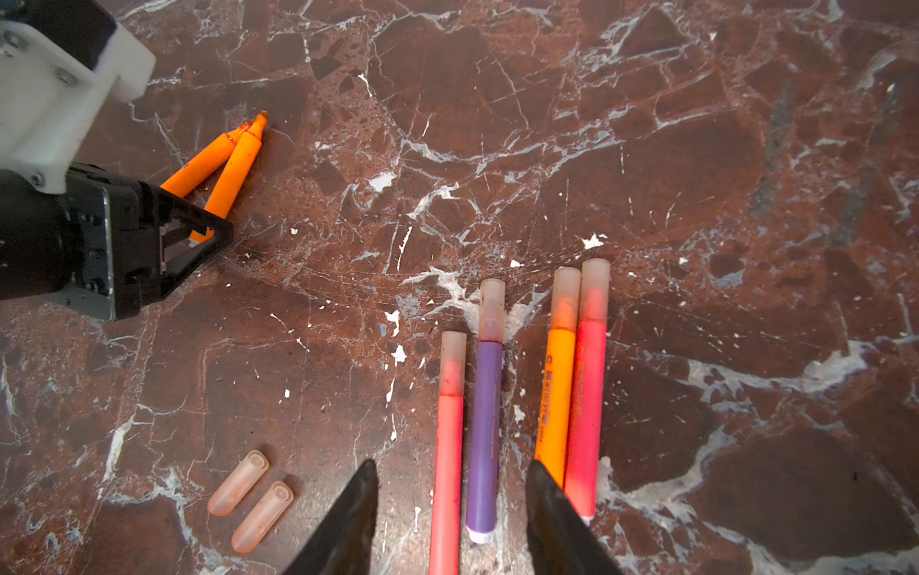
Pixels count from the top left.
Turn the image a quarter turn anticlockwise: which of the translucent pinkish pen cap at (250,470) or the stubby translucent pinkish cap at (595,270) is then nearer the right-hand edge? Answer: The translucent pinkish pen cap.
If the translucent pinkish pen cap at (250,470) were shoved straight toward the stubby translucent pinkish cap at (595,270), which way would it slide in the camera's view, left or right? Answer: Right.
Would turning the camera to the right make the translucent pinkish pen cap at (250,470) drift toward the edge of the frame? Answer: Yes.
